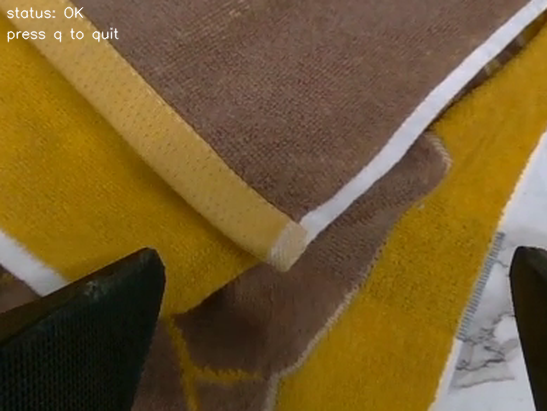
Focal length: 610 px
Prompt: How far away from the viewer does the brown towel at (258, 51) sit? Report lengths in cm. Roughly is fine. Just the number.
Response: 18

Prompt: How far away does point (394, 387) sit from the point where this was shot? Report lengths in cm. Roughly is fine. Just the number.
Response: 22

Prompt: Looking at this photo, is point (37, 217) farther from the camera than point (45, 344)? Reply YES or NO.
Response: YES

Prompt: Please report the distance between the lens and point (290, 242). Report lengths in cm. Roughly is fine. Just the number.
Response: 17

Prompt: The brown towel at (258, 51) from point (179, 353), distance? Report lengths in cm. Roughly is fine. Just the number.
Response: 9

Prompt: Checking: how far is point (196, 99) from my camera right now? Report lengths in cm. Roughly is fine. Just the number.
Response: 17

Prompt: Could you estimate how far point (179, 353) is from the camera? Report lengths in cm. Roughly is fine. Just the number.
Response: 18

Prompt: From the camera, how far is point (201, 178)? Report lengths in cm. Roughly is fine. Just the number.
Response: 17

